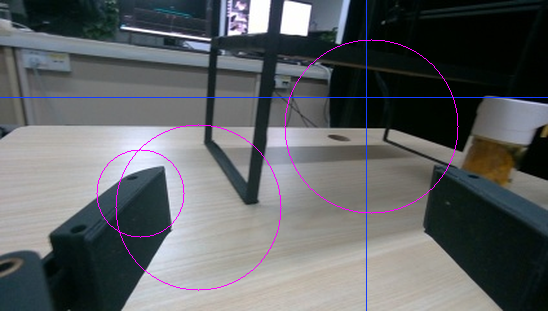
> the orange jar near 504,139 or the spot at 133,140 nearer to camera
the orange jar near 504,139
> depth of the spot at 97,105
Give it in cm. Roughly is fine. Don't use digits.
one hundred thirty-five centimetres
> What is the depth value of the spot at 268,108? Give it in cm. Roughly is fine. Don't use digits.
twenty-seven centimetres
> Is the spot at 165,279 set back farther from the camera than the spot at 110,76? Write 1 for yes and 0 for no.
0
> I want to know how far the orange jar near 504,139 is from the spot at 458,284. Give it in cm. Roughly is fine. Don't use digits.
nineteen centimetres
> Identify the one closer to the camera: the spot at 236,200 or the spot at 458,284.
the spot at 458,284
